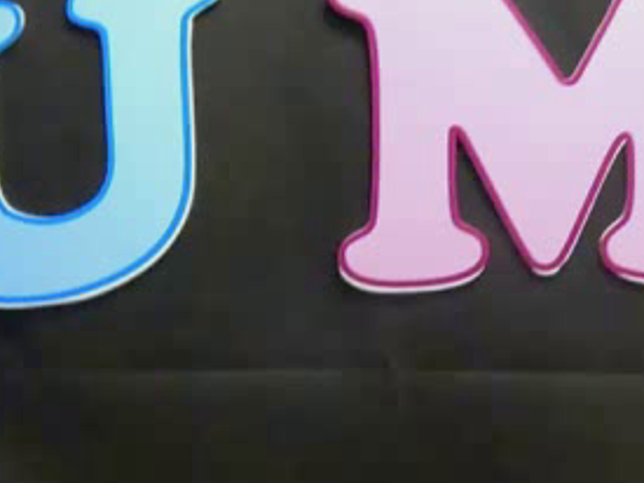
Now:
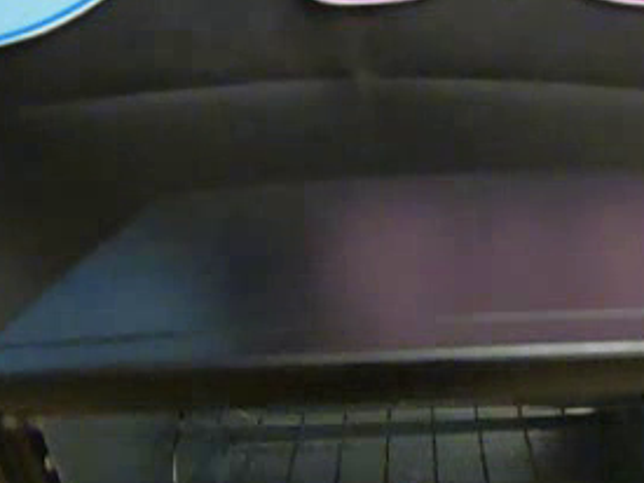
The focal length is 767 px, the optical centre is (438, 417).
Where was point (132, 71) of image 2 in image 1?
[175, 346]
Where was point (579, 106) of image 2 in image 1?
[609, 389]
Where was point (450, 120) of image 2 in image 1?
[484, 406]
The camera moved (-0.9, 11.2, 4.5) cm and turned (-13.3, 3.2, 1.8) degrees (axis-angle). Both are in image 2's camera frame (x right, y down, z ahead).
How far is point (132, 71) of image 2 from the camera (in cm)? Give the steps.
Same point in image 1: (175, 346)
Lens distortion: too large to triangulate
Estimated depth ~ 50.1 cm
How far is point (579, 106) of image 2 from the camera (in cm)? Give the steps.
Same point in image 1: (609, 389)
Lens distortion: too large to triangulate
Estimated depth ~ 56.9 cm
